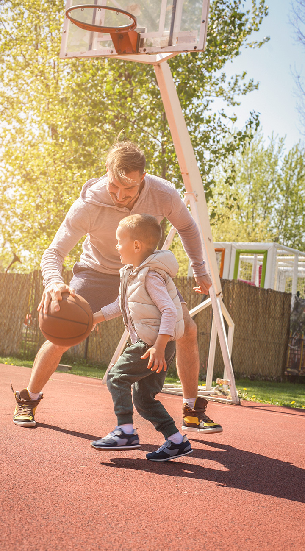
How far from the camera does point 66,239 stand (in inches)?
133

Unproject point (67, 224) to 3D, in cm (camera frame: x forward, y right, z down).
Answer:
(344, -56, -34)

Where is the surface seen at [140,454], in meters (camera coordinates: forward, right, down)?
(3.12, -0.07, 1.07)

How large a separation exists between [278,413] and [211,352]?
117 cm

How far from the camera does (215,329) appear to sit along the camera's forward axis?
6.64 m

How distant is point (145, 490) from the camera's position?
7.77ft

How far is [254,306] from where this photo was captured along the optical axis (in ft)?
37.7

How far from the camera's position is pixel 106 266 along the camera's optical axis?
12.3ft

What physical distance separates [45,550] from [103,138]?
13.9 metres

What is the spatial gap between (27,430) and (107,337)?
7.72 metres

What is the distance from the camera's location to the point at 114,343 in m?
11.0

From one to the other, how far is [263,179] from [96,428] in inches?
1171

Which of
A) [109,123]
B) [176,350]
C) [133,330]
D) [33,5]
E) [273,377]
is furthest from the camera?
[33,5]

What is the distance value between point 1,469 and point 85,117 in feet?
42.0

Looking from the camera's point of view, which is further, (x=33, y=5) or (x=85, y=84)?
(x=33, y=5)

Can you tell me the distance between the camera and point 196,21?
5.16 metres

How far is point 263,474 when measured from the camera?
2.92m

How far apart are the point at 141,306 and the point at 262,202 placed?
3065cm

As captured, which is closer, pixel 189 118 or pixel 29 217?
pixel 189 118

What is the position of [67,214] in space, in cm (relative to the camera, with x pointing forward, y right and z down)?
(358, -58, -42)

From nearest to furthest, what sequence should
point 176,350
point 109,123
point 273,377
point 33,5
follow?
point 176,350 < point 273,377 < point 109,123 < point 33,5

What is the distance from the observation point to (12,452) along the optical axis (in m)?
2.79

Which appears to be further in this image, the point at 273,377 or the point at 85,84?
the point at 85,84
